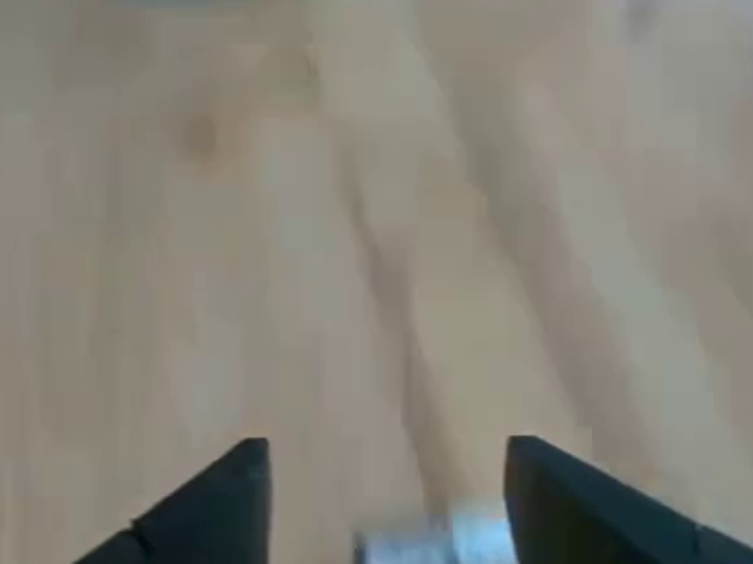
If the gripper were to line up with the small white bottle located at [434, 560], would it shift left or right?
right
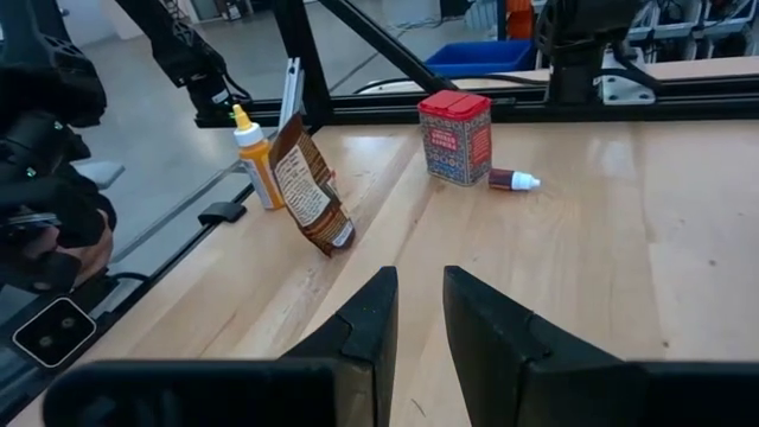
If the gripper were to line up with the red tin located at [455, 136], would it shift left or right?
right
